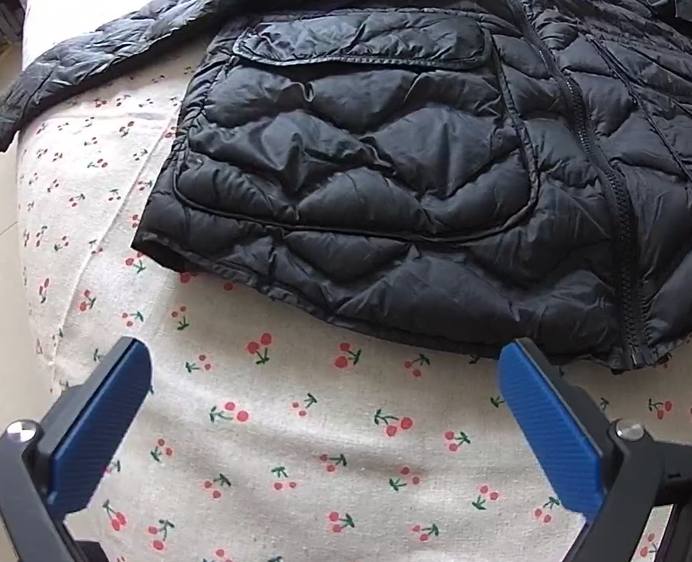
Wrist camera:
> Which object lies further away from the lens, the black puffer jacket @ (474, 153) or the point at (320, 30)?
The point at (320, 30)
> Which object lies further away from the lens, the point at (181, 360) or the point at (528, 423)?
The point at (181, 360)
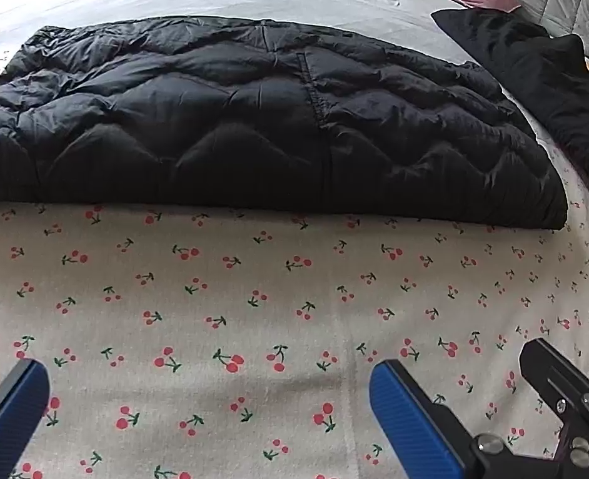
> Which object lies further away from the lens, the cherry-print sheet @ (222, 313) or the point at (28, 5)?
The point at (28, 5)
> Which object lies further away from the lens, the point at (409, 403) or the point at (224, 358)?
The point at (224, 358)
